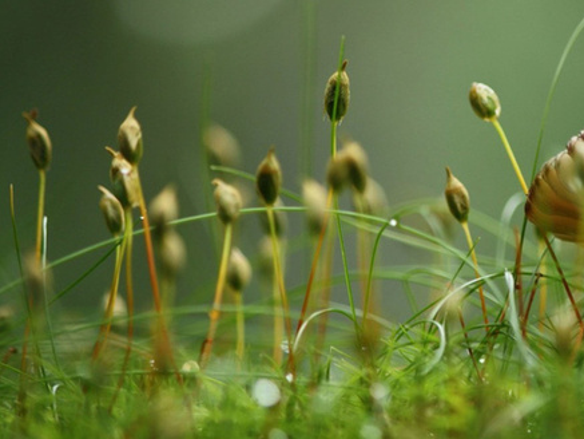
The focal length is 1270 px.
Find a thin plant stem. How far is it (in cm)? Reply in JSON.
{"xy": [155, 281], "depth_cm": 16.7}
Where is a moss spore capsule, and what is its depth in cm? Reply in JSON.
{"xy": [337, 94], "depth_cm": 15.8}
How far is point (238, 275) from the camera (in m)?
0.164
